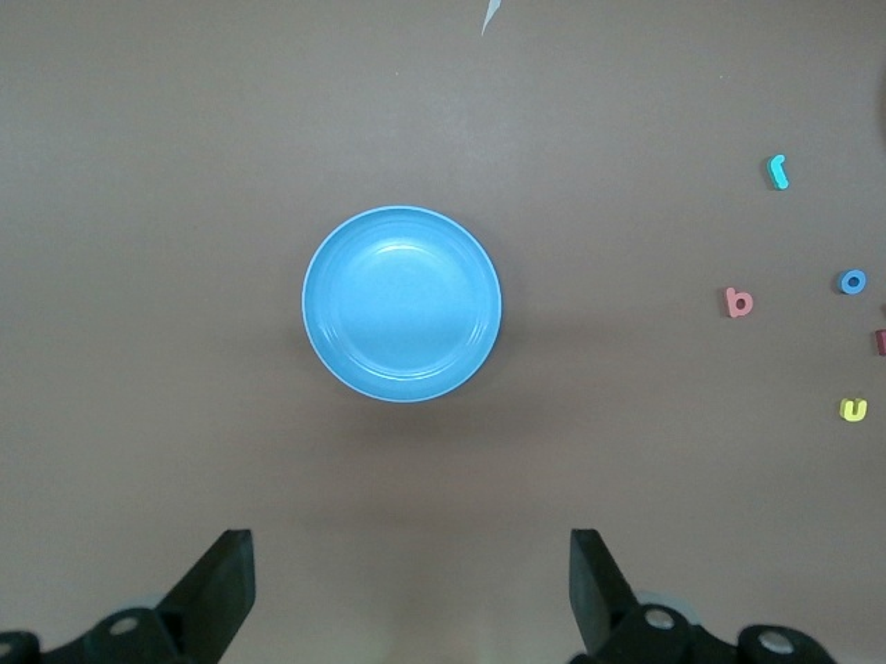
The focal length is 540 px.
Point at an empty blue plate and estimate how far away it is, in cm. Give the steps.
Location: (402, 305)
Edges: (301, 304), (501, 304)
Span in the image = 501 - 301 = 200 px
Actual span ≈ 19.8 cm
Depth = focal length * actual span / span in the image = 540 * 19.8 / 200 = 53.5 cm
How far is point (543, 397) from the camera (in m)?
0.575
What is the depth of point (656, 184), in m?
0.530
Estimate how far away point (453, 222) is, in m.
0.513
